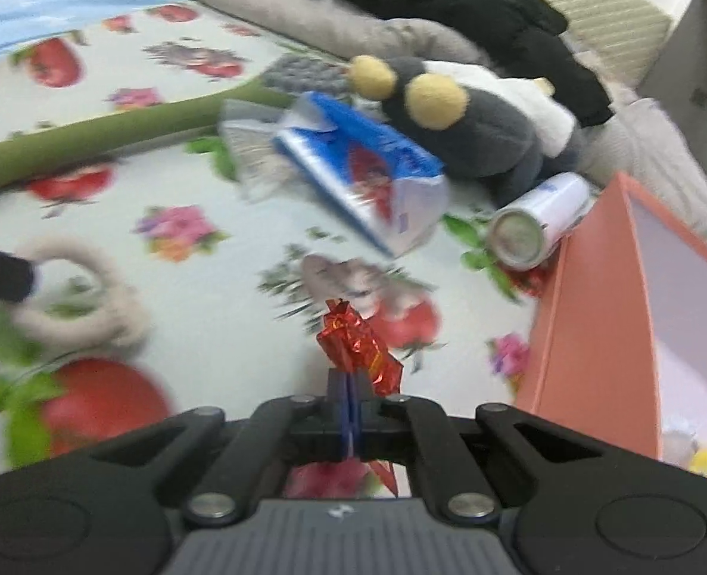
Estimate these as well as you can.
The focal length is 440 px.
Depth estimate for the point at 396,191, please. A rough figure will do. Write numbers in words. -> Three hundred twelve millimetres.
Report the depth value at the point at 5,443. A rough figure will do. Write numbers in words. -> One hundred forty-four millimetres.
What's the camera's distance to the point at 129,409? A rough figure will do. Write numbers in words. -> One hundred eighty-five millimetres.
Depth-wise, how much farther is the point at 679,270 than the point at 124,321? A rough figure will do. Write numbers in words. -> One hundred sixty-two millimetres.
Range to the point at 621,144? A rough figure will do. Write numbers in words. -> Six hundred twenty-two millimetres.
